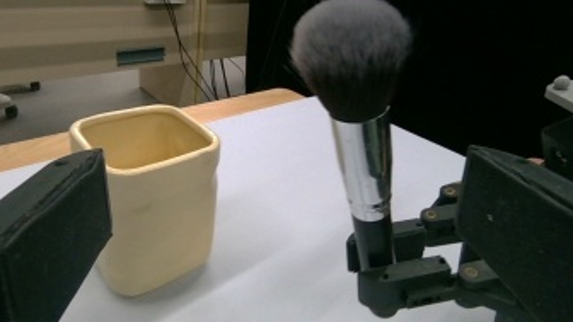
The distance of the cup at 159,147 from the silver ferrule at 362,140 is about 20 centimeters.
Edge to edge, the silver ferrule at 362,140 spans 2 centimeters.
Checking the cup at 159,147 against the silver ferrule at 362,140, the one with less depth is the silver ferrule.
